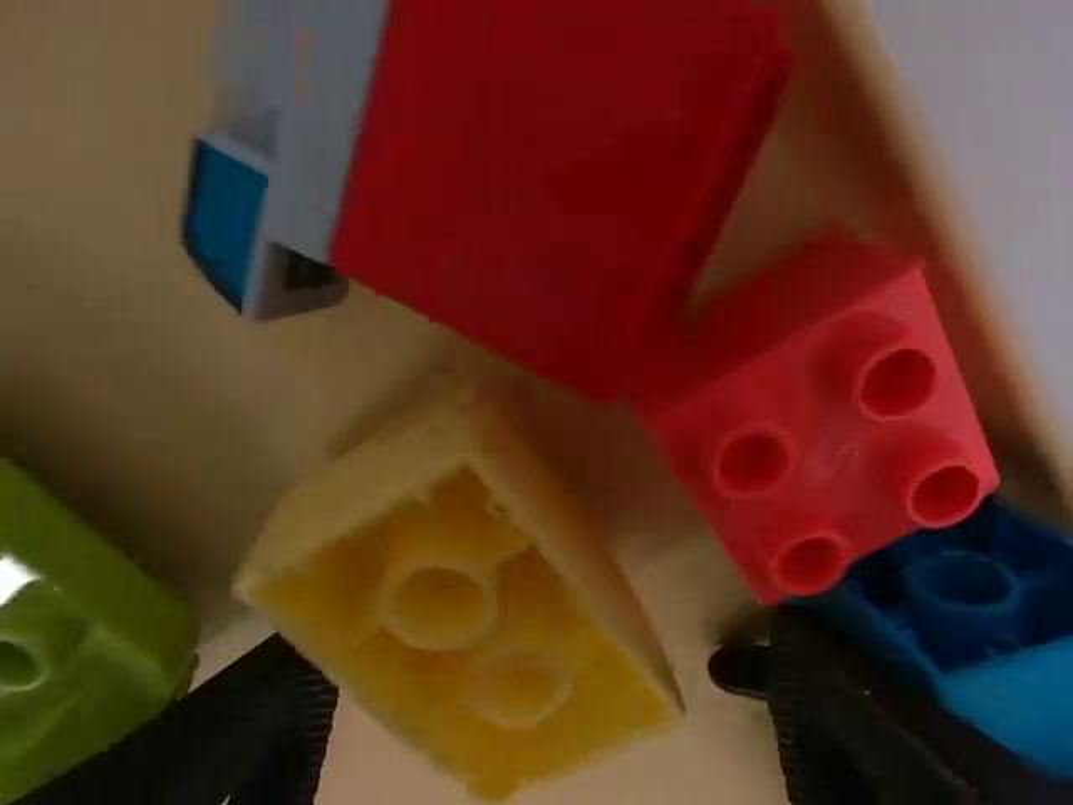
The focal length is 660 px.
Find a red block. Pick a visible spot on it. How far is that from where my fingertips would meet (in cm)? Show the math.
Where the fingertips would meet: pixel (554, 646), depth ≈ 9.5 cm
Red block: pixel (822, 420), depth ≈ 7.2 cm
Ahead = object depth - fingertip depth = 7.2 - 9.5 = -2.3 cm
Right of the fingertips ≈ 3.0 cm
Down from the fingertips ≈ -3.3 cm
Total distance = sqrt(ahead^2 + right^2 + down^2) = sqrt((-2.3)^2 + 3.0^2 + (-3.3)^2) = 5.0 cm
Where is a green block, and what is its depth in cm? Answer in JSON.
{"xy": [67, 636], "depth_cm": 8.1}
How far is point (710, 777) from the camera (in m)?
0.131
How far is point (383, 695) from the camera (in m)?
0.078
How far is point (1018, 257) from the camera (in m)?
0.090
